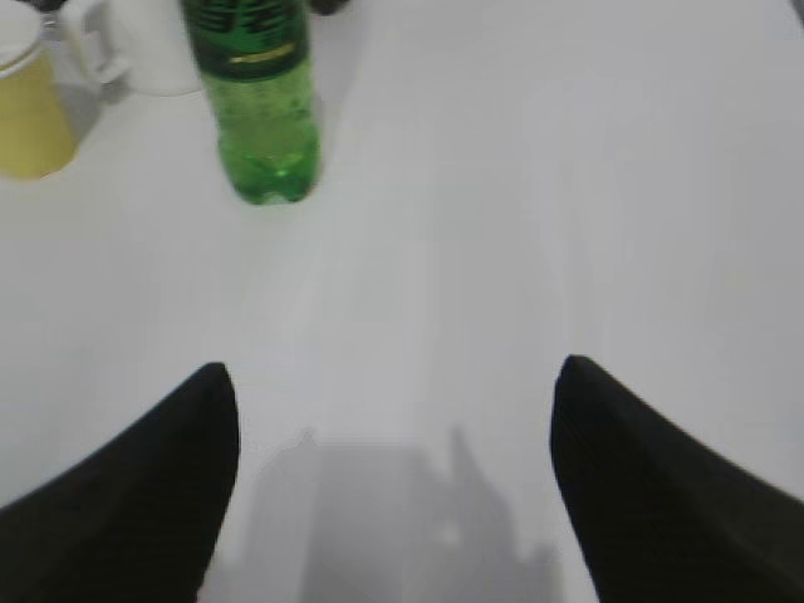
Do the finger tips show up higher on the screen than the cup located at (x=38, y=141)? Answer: No.
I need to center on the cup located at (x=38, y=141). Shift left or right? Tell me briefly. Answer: Left, judging by the image.
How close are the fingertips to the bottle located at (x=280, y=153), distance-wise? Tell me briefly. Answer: Looks like 9.7in.
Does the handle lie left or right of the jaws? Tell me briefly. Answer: Left, no doubt.
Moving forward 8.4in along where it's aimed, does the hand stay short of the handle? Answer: yes
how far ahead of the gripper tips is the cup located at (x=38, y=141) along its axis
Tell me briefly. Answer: About 10.5in.
